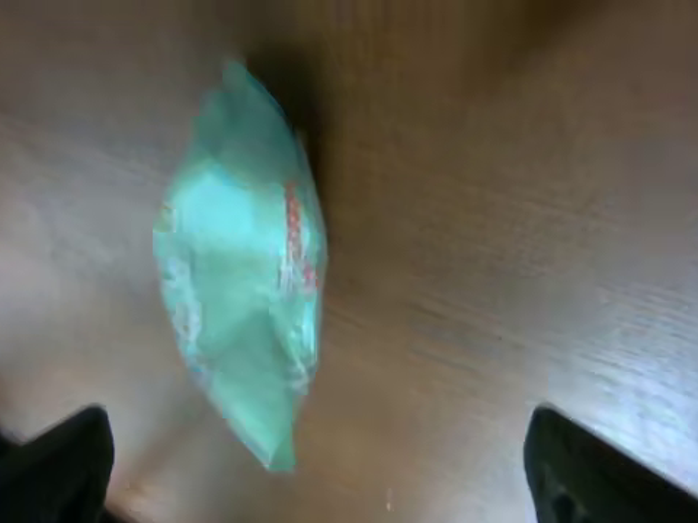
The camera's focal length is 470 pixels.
Relative to the camera, the packet located at column 245, row 291 sits at a depth of 13.7 cm.
The scene depth at the surface at column 653, row 146 is 13.4 cm.
The surface at column 192, row 401 has a depth from the camera of 28.3 cm.
The surface at column 482, row 365 has a depth from the camera of 18.6 cm.
